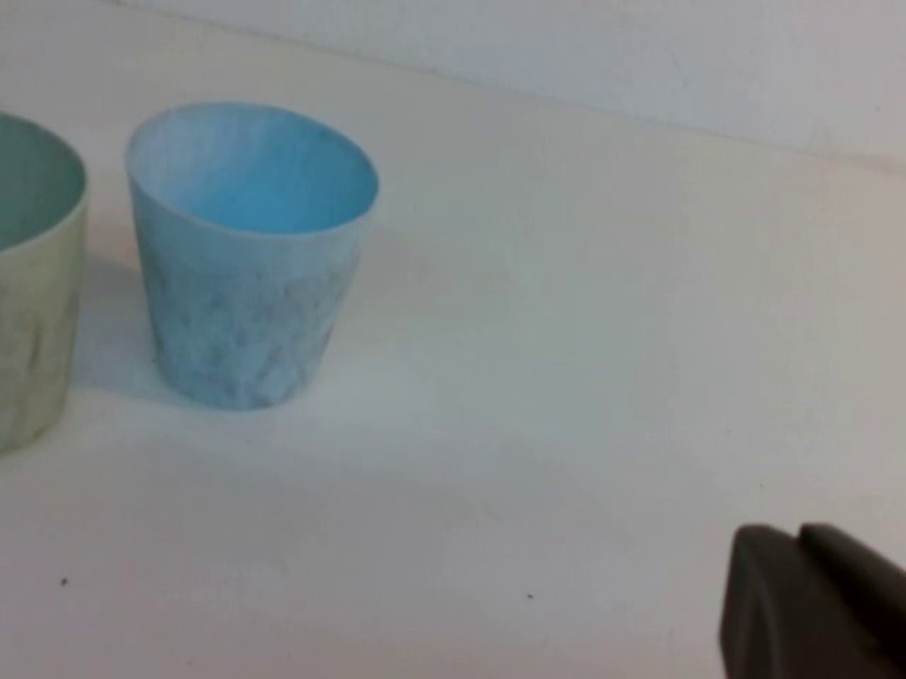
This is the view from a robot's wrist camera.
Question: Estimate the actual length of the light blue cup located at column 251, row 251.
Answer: around 0.099 metres

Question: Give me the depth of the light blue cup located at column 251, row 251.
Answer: around 0.238 metres

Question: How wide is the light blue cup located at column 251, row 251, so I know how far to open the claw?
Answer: around 0.067 metres

